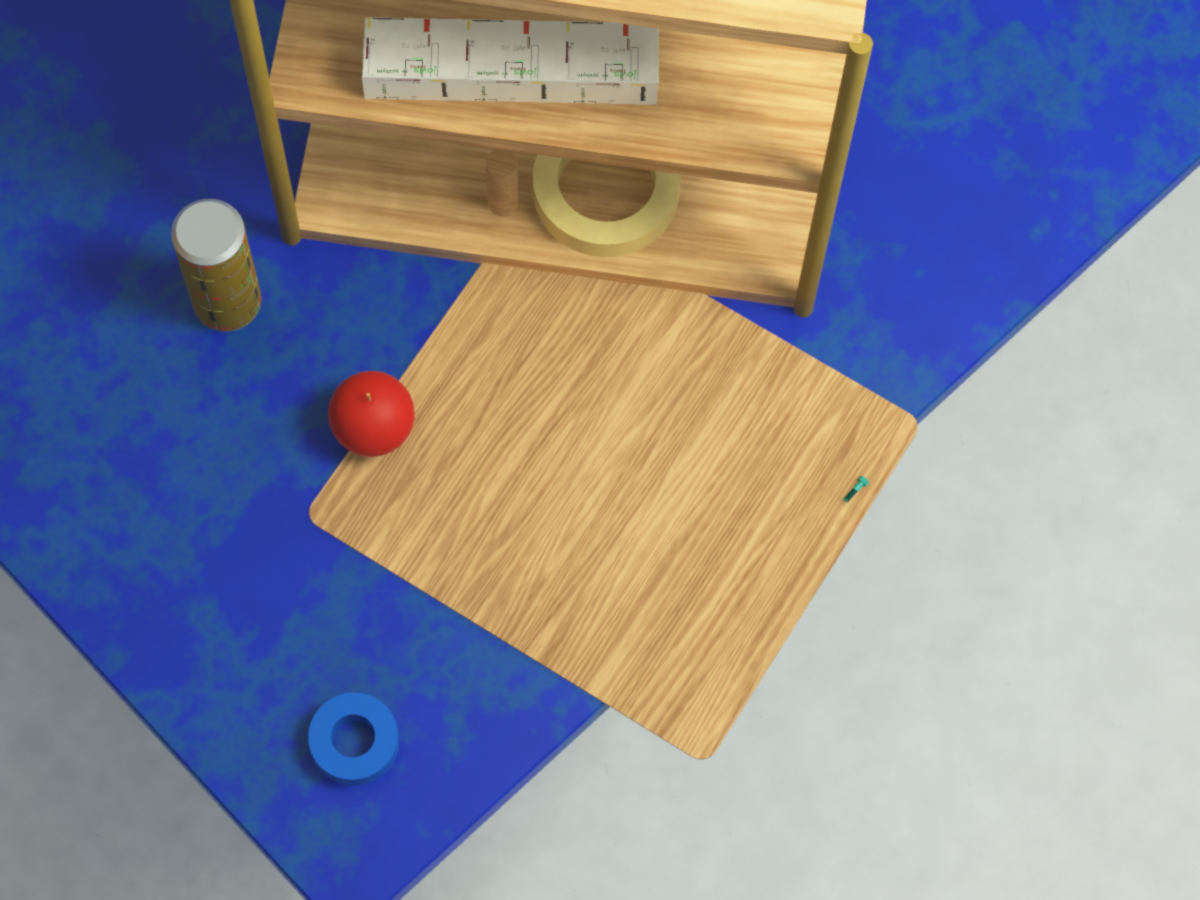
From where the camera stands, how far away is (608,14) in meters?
1.756

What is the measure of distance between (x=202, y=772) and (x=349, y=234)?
43.2 centimetres

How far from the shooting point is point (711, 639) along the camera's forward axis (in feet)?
6.730

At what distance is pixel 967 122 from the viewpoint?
2203 mm

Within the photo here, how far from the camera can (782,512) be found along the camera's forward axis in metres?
2.086

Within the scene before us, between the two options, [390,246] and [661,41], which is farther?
[390,246]

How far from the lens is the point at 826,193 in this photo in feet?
6.346

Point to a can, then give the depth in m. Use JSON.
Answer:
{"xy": [216, 264], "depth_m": 2.010}

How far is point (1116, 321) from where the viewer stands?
2.902m

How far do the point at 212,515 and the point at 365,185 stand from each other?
0.943 feet

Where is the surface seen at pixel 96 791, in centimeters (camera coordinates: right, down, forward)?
(-49.3, 33.4, 271.4)

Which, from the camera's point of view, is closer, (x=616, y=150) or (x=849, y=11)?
(x=849, y=11)

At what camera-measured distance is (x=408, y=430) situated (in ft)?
6.782

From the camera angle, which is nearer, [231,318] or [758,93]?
[758,93]

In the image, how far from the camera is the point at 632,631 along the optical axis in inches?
80.80

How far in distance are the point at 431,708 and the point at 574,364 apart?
0.953 ft

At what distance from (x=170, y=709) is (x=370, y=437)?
0.247 m

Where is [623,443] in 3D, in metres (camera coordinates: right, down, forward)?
(0.018, -0.005, 2.103)
